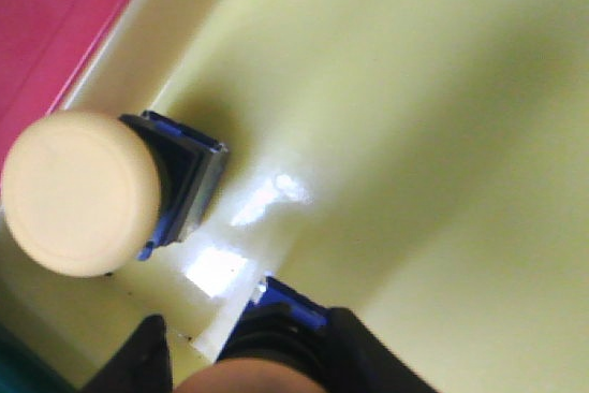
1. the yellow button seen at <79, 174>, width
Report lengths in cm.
3.8 cm
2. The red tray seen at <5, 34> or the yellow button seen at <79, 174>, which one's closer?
The yellow button
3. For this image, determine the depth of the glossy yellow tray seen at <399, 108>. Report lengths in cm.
18.0 cm
